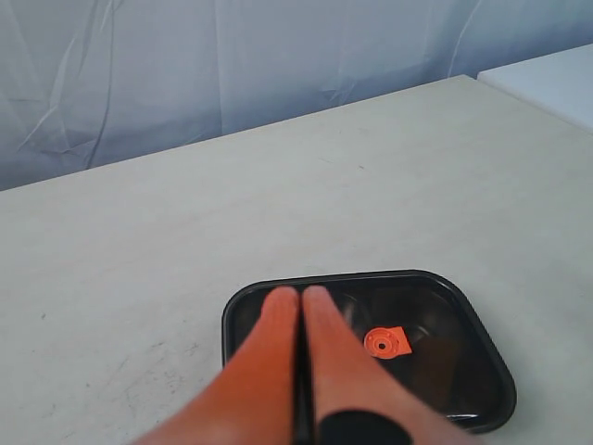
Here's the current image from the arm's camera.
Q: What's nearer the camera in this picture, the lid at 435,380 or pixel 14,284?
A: The lid at 435,380.
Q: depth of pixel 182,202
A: 61.0 cm.
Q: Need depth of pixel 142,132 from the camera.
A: 73.2 cm.
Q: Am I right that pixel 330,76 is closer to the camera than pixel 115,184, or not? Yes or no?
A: No.
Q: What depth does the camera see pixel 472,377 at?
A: 37.7 cm.
